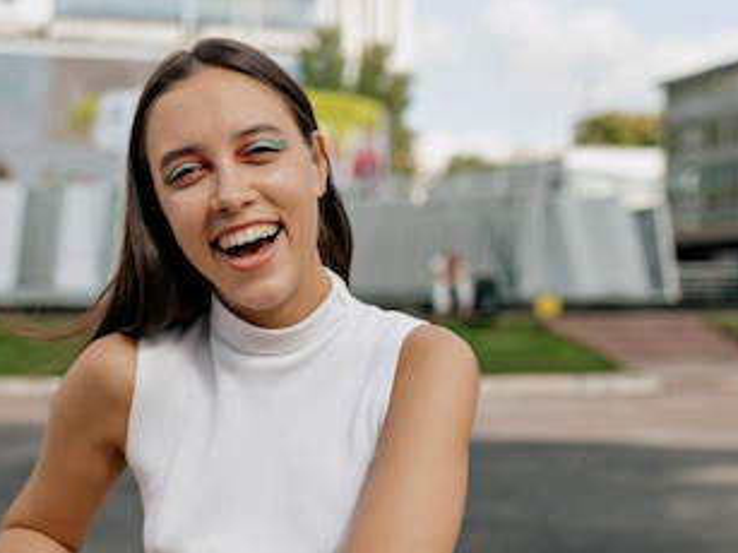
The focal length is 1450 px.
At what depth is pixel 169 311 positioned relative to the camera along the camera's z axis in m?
1.93

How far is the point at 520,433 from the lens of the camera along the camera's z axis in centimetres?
1413

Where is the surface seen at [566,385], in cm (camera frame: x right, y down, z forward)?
(262, 147, 1953)

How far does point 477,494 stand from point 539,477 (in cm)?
99

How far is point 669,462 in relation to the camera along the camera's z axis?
11970mm

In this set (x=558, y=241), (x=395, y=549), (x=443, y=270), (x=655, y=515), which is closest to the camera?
(x=395, y=549)

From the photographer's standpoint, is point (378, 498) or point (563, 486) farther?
point (563, 486)

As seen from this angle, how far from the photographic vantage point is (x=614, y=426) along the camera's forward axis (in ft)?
49.1

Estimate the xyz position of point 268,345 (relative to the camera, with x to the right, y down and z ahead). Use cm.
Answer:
(-13, 9, 182)

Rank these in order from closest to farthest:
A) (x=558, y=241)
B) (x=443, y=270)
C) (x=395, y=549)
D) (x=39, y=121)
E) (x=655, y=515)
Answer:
1. (x=395, y=549)
2. (x=655, y=515)
3. (x=443, y=270)
4. (x=558, y=241)
5. (x=39, y=121)

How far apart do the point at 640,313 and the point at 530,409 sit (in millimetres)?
9805

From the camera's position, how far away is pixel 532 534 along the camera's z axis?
28.1 feet

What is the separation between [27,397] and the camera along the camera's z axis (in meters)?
18.3

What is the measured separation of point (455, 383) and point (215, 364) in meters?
0.33

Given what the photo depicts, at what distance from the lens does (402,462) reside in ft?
5.51

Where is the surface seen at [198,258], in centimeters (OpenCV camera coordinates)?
(-21, -2, 180)

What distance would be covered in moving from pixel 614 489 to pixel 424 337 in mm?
8927

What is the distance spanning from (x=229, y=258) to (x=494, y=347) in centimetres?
2020

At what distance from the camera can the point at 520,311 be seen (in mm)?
27626

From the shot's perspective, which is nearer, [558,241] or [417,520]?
[417,520]

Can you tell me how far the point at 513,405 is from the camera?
17.4 meters

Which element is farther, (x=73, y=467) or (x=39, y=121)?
(x=39, y=121)

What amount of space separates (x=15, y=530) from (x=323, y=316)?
0.59m
